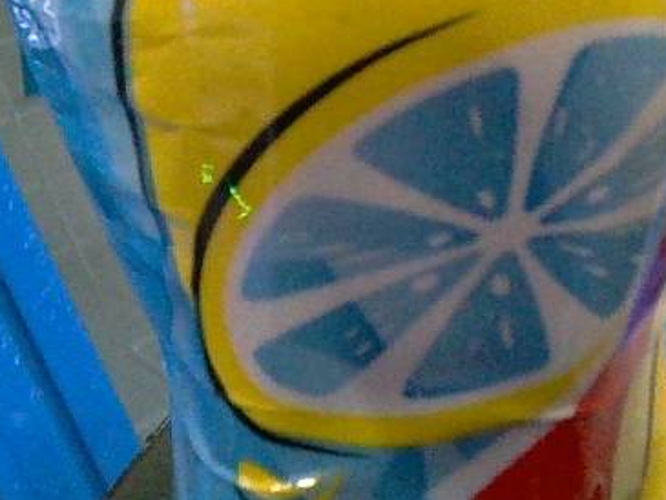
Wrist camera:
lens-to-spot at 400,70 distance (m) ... 0.053
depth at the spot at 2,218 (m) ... 0.145
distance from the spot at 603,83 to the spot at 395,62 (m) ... 0.017
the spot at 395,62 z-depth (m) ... 0.053
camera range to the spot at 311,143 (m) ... 0.056
